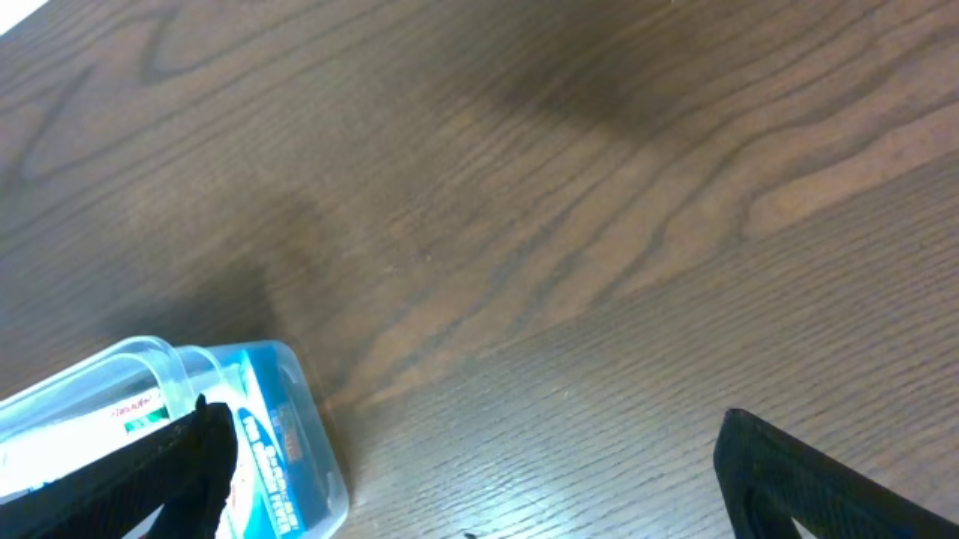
How big is the gap between the gripper tips and the container at pixel (131, 388) (mm)? Format: JSON
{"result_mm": 197}
